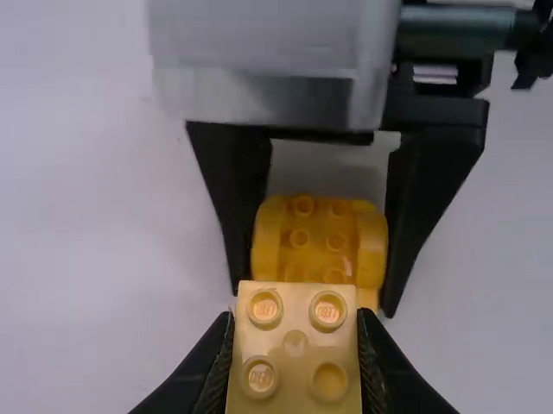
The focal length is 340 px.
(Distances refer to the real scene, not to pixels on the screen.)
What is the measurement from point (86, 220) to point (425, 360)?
0.589 ft

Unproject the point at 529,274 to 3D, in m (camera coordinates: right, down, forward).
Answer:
(0.119, 0.031, 0.161)

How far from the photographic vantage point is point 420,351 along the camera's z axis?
146 millimetres

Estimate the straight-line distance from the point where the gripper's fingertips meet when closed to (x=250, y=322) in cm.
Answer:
1.2

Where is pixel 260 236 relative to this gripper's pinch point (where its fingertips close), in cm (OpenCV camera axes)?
(-0.9, -2.4, 3.5)

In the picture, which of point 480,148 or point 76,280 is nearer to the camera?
point 480,148

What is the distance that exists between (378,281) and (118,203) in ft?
0.460

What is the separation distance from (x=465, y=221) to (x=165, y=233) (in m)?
0.156

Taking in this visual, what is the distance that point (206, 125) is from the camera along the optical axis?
118mm

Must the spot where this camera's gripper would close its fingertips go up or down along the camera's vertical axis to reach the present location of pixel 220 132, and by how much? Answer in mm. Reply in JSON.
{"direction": "up", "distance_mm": 62}

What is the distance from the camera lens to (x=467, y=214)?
17.7 centimetres

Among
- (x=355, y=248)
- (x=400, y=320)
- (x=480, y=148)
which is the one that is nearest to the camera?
(x=480, y=148)

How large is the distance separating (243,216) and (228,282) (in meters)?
0.044

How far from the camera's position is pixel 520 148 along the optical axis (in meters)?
0.196

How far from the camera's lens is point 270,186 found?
18.7cm

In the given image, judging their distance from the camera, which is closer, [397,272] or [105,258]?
[397,272]

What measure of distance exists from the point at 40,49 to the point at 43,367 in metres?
0.222

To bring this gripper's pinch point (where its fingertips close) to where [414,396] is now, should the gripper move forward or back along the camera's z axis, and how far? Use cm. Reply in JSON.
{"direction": "back", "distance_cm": 3.8}

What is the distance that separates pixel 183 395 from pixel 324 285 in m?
0.046

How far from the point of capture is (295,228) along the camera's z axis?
0.134m

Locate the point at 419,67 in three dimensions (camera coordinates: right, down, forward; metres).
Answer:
(0.044, -0.046, 0.109)

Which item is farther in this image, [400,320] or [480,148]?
[400,320]

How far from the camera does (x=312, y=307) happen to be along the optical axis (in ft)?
0.287

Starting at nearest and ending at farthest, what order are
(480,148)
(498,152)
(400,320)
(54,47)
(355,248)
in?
1. (480,148)
2. (355,248)
3. (400,320)
4. (498,152)
5. (54,47)

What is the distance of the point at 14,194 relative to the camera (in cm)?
18.6

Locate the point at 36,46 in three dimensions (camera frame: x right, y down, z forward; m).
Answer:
(-0.181, -0.121, 0.245)

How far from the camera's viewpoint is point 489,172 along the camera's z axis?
0.189m
